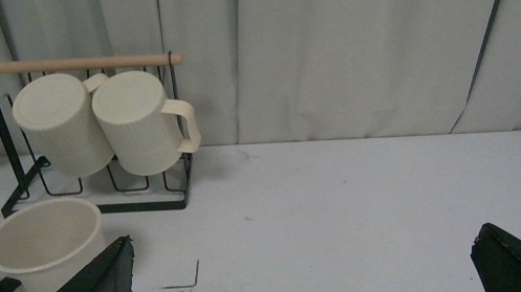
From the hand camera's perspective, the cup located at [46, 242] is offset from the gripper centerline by 22 cm down.
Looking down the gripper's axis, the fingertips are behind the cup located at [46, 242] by 23 cm.
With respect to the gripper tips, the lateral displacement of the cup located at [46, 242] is 21 cm to the left.
